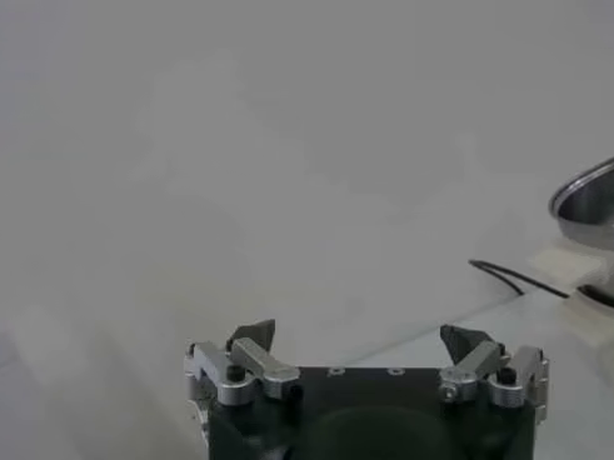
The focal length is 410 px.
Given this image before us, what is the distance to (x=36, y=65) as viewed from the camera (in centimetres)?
57.9

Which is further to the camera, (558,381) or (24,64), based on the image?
(24,64)

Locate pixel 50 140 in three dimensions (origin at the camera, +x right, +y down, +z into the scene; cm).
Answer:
(-35.4, -12.3, 59.6)

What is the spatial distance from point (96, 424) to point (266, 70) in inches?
23.98

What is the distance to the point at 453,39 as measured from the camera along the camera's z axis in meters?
0.589

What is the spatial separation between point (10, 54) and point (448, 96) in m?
0.605

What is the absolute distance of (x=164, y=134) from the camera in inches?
23.61

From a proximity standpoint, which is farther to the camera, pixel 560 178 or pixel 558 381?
pixel 560 178

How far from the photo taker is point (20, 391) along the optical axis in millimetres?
638

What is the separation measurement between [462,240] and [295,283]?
272 mm

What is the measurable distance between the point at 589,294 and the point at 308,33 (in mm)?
478

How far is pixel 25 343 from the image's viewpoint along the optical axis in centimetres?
64.5

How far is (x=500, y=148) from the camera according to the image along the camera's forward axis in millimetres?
617

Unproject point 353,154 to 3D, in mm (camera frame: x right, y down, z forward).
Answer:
(70, -112, 613)

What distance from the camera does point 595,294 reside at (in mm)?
330

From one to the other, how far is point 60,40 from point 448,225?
1.991 feet

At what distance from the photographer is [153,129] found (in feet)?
1.962

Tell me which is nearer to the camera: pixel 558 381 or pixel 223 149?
pixel 558 381

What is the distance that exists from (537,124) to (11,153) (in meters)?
0.763

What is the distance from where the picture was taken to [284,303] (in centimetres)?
65.0

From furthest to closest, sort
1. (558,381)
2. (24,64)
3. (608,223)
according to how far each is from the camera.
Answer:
(24,64) → (558,381) → (608,223)

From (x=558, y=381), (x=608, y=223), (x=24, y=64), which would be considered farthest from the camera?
(x=24, y=64)

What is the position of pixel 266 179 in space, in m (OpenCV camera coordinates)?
(-0.057, -0.074, 0.615)
